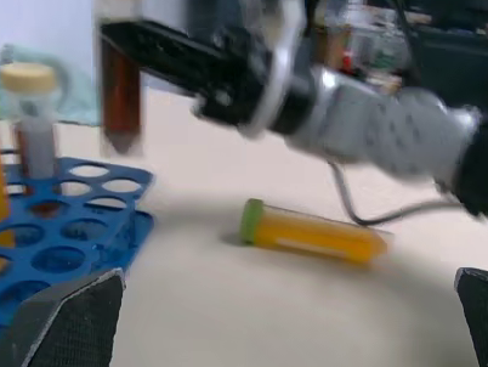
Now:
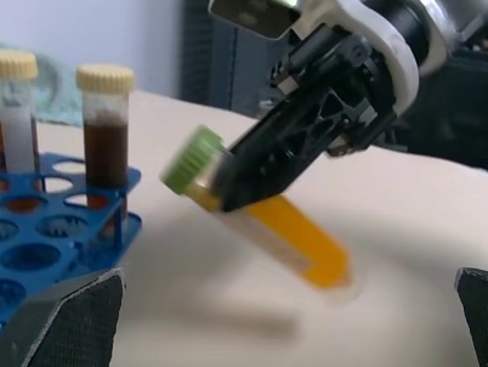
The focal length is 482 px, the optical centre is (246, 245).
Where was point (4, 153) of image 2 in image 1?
[26, 160]
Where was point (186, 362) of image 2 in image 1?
[201, 352]
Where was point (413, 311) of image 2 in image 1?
[410, 301]
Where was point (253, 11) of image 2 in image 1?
moved
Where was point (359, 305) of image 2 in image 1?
[360, 296]
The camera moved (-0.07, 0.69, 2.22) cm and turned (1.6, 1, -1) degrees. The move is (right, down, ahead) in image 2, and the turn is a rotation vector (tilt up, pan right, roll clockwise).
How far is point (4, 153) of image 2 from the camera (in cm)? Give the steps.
Same point in image 1: (26, 160)
Lens distortion: small
Without the rotation = (26, 160) rotated by (-1.6, -1, 1) degrees = (18, 169)
Disparity in y = 169 - 153 = 16 px
Pixels from centre = 169 - 245 = -76 px
Depth = (focal length * move down - pixels from centre * move ahead) / disparity = (482 * 0.69 - (-76) * 2.22) / 16 = (332.58 - (-168.72)) / 16 = 501.3 / 16 = 31.3 cm
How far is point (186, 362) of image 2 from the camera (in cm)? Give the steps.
Same point in image 1: (201, 352)
Lens distortion: small
Without the rotation = (201, 352) rotated by (-1.6, -1, 1) degrees = (190, 366)
Disparity in x = 190 - 186 = 4 px, too small to triangulate
Depth by eye ~ 24.0 cm
